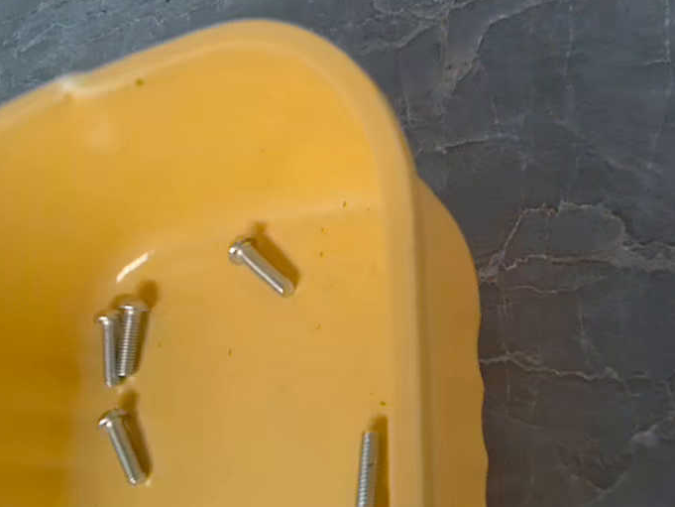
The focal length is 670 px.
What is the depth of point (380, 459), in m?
0.174
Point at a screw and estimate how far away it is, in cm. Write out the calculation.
Position in the image: (243, 253)
Edge pixels: (233, 242), (285, 296)
Apparent size = sqrt((285 - 233)**2 + (296 - 242)**2) = 75 px
Real size ~ 2.4 cm
Distance from the camera = focal length * real size / apparent size = 670 * 2.4 / 75 = 21.4 cm
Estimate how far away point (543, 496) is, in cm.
16.2
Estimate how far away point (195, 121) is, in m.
0.177
